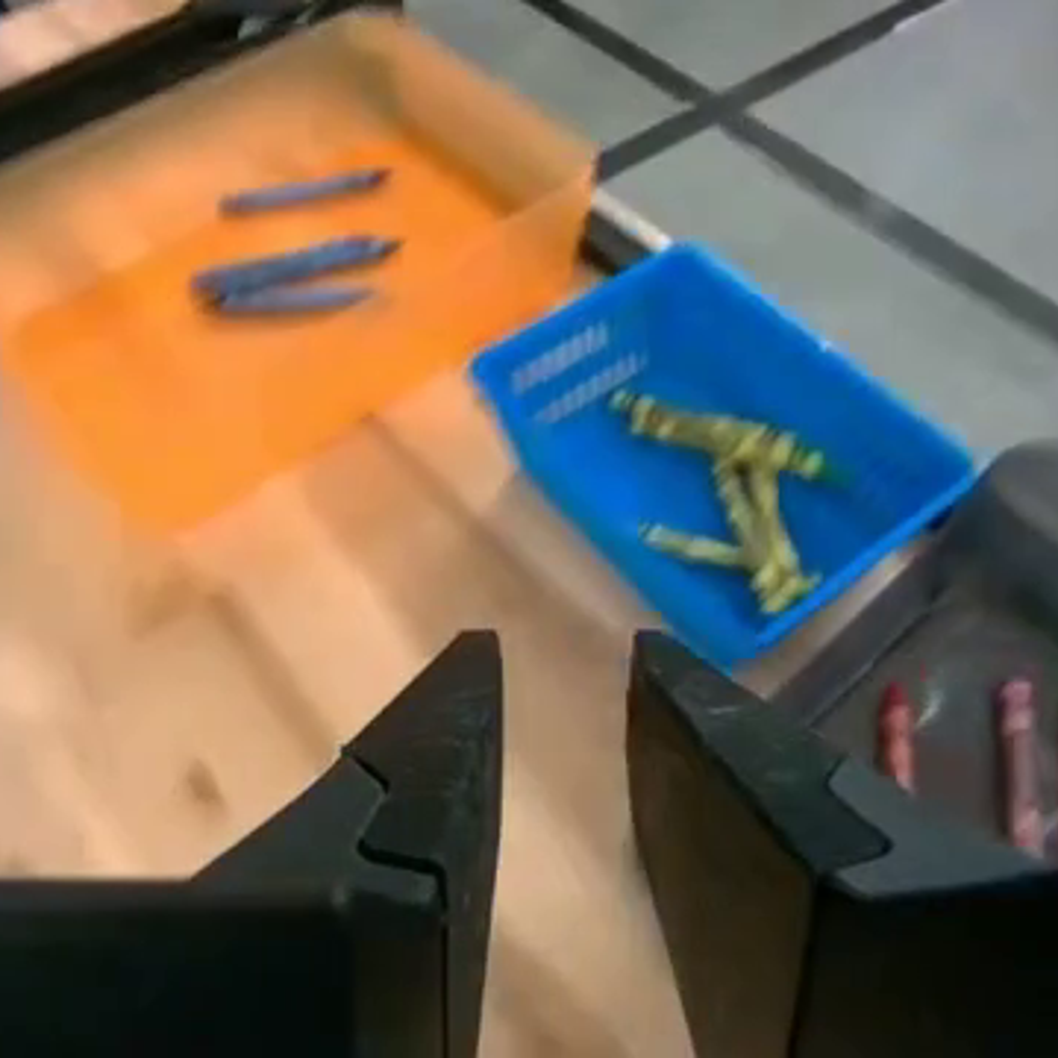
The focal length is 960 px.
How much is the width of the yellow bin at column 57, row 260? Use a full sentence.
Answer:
The yellow bin at column 57, row 260 measures 270mm across.
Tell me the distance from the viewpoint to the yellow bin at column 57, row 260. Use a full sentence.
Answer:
In camera coordinates, the yellow bin at column 57, row 260 has a depth of 470mm.
